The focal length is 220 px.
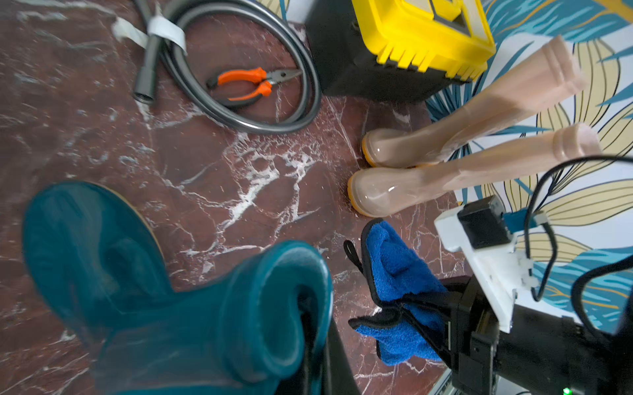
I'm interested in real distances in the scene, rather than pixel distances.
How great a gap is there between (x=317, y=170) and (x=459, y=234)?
244mm

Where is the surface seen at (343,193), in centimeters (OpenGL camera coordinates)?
(5.1, 0.6, -40.5)

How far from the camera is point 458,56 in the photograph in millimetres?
396

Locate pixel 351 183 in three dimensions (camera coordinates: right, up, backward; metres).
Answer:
(0.064, 0.021, -0.386)

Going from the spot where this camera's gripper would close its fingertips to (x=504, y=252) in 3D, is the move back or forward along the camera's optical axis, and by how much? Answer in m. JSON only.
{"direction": "forward", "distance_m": 0.072}

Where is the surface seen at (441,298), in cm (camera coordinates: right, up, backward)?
(11.7, -8.8, -20.5)

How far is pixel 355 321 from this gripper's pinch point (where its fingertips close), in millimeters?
162

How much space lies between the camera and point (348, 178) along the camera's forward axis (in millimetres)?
419

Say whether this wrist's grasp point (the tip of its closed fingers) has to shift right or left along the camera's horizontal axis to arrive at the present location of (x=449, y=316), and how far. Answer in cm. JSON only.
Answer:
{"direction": "right", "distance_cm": 11.8}

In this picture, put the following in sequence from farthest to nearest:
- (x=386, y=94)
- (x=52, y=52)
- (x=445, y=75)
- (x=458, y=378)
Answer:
(x=386, y=94), (x=445, y=75), (x=52, y=52), (x=458, y=378)

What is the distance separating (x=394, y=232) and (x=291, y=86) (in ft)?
0.958

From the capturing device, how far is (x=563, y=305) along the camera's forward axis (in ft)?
1.699

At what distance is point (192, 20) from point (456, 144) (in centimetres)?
48.2

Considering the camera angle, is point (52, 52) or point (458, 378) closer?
point (458, 378)

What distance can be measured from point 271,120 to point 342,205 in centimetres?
18.2

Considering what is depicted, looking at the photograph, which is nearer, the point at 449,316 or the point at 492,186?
the point at 449,316

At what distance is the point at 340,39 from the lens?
0.348 m

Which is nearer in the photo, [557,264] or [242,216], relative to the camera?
[242,216]

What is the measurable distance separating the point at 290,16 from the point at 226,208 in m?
0.363

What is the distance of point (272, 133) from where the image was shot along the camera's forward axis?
0.328 metres

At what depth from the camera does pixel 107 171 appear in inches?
9.49

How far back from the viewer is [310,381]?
0.064 m

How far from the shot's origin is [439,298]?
206mm

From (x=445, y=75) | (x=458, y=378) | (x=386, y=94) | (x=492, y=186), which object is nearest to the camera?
(x=458, y=378)

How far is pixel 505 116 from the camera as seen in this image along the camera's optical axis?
363 mm

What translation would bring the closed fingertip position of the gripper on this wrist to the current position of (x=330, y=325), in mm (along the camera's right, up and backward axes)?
(6, 5, 12)

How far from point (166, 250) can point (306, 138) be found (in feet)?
0.839
